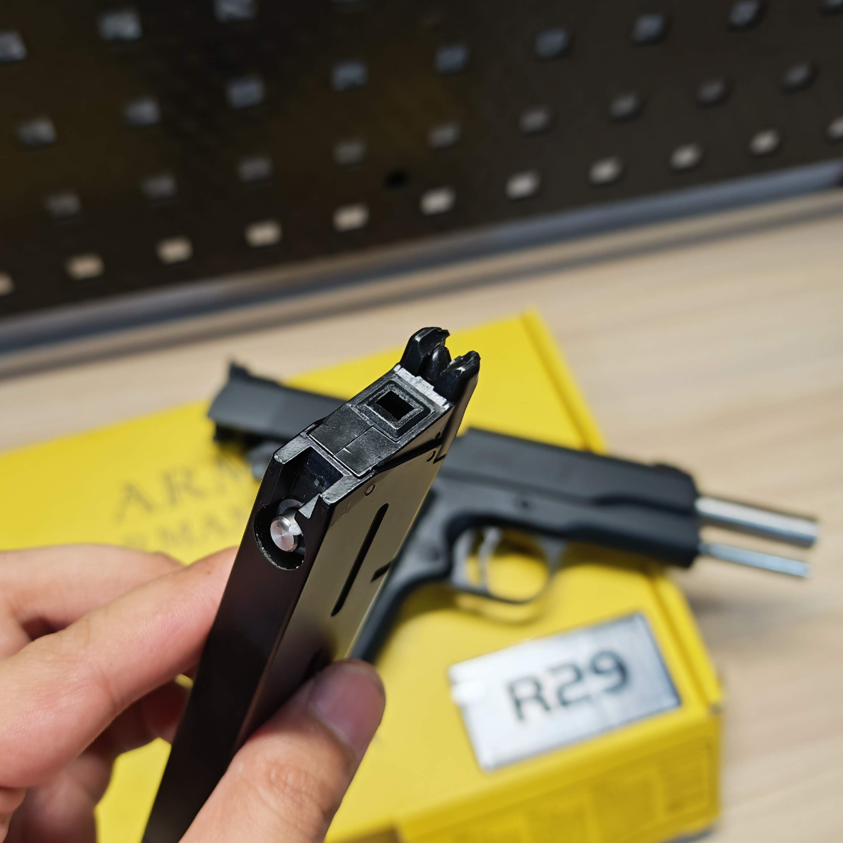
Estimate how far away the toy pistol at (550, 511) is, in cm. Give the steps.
Opposite edges: (213, 424), (809, 567)
Actual size ≈ 21.6 cm
Apparent size = √((809 − 213)² + (567 − 424)²) = 613 px
Focal length ≈ 870 px
Depth = focal length × actual size / apparent size = 870 × 21.6 / 613 = 30.7 cm
